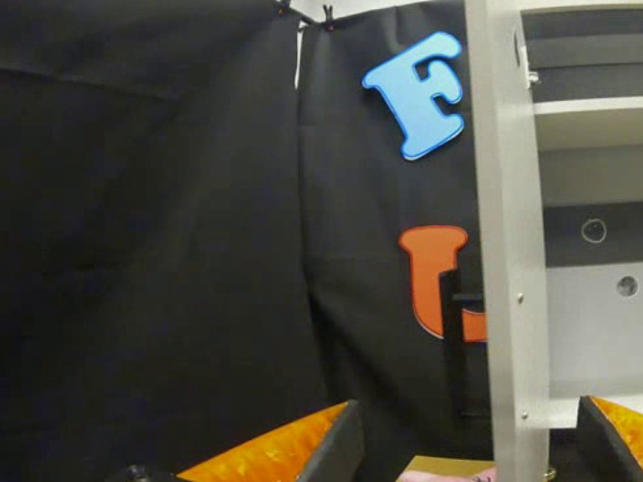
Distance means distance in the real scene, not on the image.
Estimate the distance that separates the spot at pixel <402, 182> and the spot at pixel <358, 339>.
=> 17.5 inches.
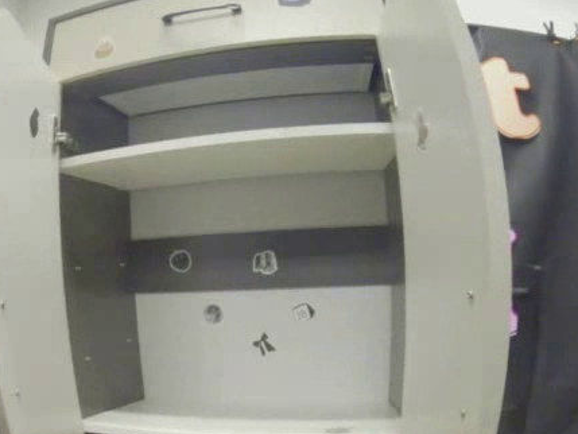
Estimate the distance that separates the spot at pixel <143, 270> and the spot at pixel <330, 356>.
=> 17.0 inches.
